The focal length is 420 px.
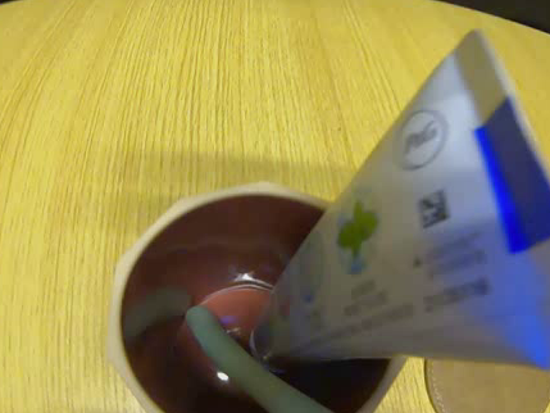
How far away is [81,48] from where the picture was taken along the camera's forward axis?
30.2 cm

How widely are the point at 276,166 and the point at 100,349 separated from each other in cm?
15.4

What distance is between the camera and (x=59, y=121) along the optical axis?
25.4 cm

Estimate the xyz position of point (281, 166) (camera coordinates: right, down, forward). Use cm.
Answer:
(0.4, -2.8, 24.9)

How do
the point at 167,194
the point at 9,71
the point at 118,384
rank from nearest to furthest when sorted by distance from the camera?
the point at 118,384, the point at 167,194, the point at 9,71

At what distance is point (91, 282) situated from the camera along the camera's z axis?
7.68 inches

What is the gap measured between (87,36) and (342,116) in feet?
0.784

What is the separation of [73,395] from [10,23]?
0.412 metres

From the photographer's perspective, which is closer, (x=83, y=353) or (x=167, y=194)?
(x=83, y=353)

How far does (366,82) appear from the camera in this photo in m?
0.305

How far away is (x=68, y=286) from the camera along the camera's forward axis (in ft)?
0.631

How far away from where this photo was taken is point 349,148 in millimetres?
263

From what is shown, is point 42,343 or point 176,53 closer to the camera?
point 42,343

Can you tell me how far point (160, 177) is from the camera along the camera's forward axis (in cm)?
23.5

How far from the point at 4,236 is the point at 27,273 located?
0.111 ft

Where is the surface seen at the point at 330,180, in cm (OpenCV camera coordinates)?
(3.3, -1.9, 24.7)

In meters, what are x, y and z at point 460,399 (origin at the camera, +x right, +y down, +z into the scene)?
(0.097, 0.112, 0.176)

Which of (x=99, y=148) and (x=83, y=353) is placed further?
(x=99, y=148)

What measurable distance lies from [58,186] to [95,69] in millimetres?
124

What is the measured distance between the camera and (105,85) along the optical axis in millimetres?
276

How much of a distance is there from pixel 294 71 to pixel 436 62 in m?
0.138

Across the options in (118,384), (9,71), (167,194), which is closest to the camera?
(118,384)

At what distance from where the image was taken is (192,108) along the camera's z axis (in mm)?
270
